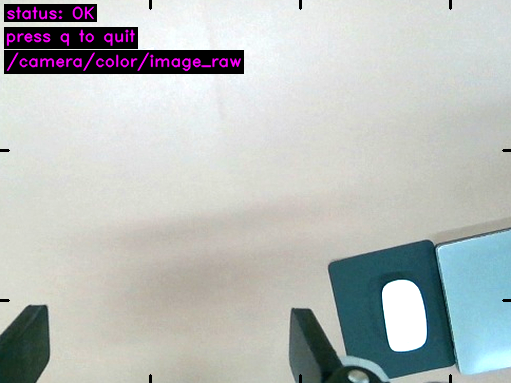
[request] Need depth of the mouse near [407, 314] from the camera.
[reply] 61.5 cm
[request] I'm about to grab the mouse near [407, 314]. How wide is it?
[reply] 5.9 cm
